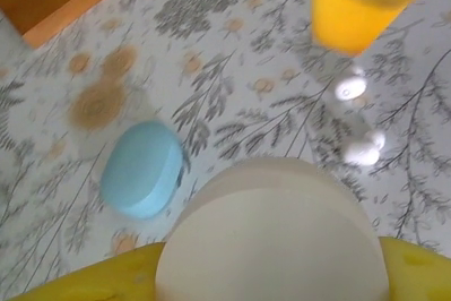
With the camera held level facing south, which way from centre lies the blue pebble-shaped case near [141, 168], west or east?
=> east
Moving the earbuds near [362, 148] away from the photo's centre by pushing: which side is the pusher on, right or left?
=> left
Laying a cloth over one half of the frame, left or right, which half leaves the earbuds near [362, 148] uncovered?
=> left
